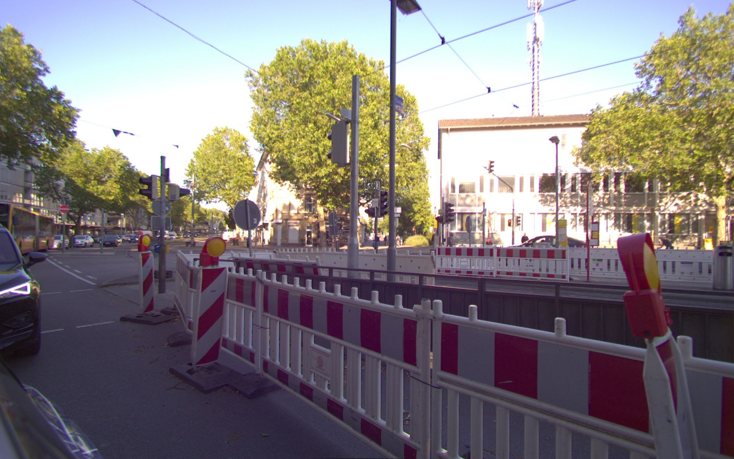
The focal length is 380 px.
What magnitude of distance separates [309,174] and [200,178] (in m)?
31.5

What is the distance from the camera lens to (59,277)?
1344cm

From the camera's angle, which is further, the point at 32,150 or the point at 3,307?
the point at 32,150

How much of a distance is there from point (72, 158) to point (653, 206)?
82.2m

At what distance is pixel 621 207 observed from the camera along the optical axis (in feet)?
116

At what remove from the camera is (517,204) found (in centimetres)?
3714

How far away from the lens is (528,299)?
9082mm

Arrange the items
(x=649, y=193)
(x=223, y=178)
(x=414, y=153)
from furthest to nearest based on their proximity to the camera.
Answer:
(x=223, y=178) > (x=414, y=153) > (x=649, y=193)

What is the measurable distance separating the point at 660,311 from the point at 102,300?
1189cm

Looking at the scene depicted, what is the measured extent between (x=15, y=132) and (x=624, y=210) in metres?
55.4

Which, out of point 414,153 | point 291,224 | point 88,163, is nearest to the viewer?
point 414,153

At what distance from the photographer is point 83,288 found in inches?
419

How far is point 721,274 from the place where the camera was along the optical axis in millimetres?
10462

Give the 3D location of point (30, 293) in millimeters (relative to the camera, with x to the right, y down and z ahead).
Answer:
(-3804, 734, 4391)

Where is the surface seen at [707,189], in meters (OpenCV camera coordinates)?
(25.27, -2.73, 27.84)

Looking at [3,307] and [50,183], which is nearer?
[3,307]

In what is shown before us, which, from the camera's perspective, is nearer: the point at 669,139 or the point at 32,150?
the point at 669,139

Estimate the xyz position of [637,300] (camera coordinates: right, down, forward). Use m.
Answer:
(6.72, 1.70, 9.28)

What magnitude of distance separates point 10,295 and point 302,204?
49.9m

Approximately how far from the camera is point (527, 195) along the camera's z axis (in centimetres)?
3696

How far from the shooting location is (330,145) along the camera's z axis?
5.24m

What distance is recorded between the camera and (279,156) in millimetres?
38166

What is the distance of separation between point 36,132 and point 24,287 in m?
40.2
